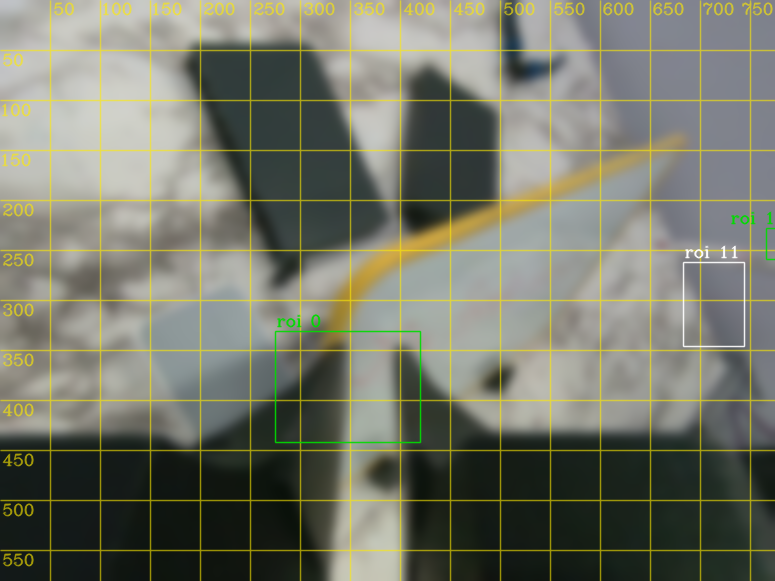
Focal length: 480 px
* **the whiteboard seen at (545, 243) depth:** 24.6 cm
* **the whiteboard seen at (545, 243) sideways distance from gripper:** 8.7 cm to the right
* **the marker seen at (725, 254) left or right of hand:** right
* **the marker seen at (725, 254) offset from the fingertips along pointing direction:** 11.2 cm
